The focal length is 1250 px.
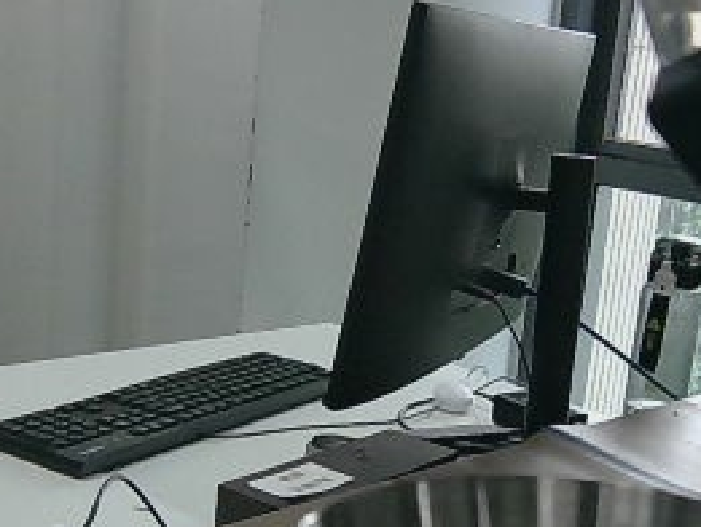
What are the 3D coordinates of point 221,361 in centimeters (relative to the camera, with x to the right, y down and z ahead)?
(-16.1, 12.3, 157.2)

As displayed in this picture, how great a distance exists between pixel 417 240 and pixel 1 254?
2.047 meters

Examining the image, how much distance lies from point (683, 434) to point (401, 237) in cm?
34.6

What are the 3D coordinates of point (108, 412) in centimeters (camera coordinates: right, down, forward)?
(-24.8, 15.4, 129.5)

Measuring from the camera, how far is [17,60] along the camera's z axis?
2765 millimetres

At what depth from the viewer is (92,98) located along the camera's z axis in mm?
2599

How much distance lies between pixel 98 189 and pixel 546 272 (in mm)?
1653

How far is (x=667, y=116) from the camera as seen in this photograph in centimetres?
15.2

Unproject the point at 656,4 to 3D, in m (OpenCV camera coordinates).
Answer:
(0.037, -0.031, 0.149)

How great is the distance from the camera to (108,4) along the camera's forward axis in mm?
2581

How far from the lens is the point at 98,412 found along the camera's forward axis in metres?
1.295

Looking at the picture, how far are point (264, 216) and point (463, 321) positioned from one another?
4.356 ft

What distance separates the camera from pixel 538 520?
0.552 feet

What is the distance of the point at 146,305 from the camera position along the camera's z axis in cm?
262.0

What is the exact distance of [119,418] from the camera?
127.1 centimetres

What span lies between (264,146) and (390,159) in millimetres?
1509

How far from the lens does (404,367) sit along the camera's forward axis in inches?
42.04
